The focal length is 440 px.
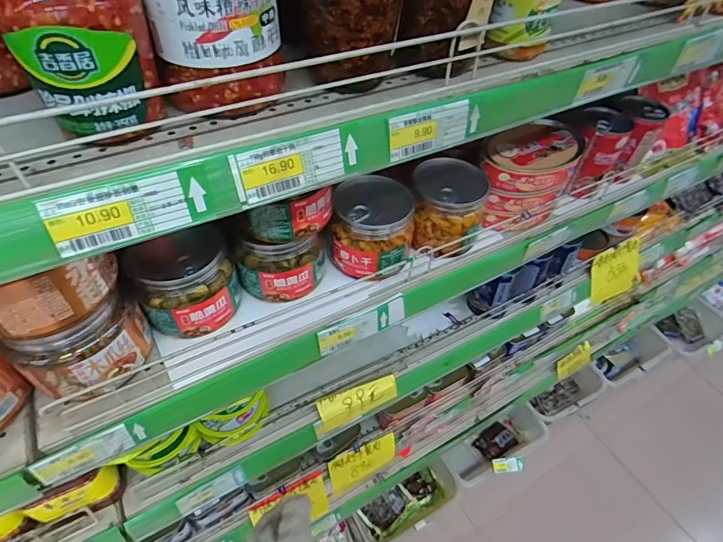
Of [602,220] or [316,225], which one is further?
[602,220]

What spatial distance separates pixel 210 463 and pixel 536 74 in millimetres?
601

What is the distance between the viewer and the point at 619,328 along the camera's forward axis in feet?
4.724

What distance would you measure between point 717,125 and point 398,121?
0.759 metres

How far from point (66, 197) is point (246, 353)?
259 mm

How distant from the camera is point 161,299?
17.33 inches

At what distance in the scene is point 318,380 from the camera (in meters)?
0.725

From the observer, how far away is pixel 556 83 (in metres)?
0.419

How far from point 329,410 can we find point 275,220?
344 mm

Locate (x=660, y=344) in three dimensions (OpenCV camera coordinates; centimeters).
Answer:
(110.0, 27.1, 162.7)

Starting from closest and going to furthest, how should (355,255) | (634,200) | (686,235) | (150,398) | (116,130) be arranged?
1. (116,130)
2. (150,398)
3. (355,255)
4. (634,200)
5. (686,235)

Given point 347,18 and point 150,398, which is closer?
point 347,18

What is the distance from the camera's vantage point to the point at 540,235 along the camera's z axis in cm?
62.0

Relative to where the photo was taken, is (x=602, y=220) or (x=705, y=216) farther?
(x=705, y=216)

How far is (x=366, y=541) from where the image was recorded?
1165 mm

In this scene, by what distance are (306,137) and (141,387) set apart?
303 mm

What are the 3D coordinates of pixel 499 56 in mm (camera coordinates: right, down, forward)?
(129, -200, 413)

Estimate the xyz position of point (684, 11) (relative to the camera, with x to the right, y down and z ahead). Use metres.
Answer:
(0.355, -0.286, 0.486)

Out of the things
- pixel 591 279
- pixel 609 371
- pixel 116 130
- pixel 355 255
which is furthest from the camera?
pixel 609 371

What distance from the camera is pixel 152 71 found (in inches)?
11.35

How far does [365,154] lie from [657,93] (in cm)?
61.6

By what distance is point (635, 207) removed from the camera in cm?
71.3

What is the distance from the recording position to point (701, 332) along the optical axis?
1.702m
